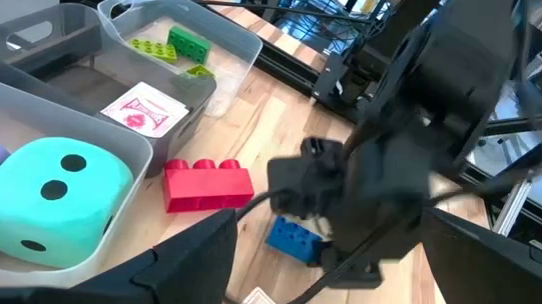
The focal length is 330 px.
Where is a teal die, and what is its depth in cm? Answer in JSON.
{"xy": [52, 188], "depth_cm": 23.6}
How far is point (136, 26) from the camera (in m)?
0.50
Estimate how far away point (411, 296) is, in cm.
43.3
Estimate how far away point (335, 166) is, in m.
0.30
